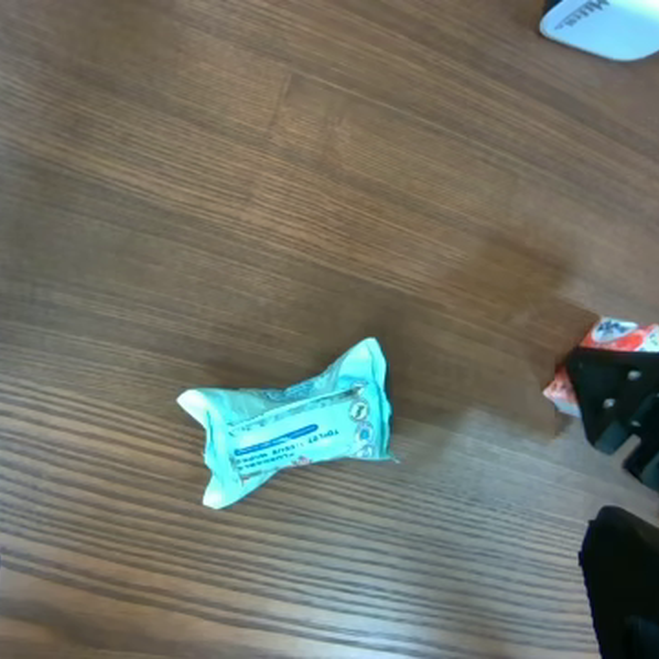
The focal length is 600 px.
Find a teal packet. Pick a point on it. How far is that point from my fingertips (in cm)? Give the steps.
Where the fingertips would meet: at (288, 541), depth ≈ 9.5 cm
Teal packet: at (291, 425), depth ≈ 33.2 cm
Forward = object depth − fingertip depth = 33.2 − 9.5 = 23.7 cm
Right of the fingertips ≈ 0.0 cm
Down from the fingertips ≈ 1.9 cm
Total distance = √(forward² + right² + down²) = √(23.7² + 0.0² + 1.9²) = 23.8 cm
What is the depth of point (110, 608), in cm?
36.4
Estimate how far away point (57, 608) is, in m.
0.355
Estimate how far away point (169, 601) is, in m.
0.373
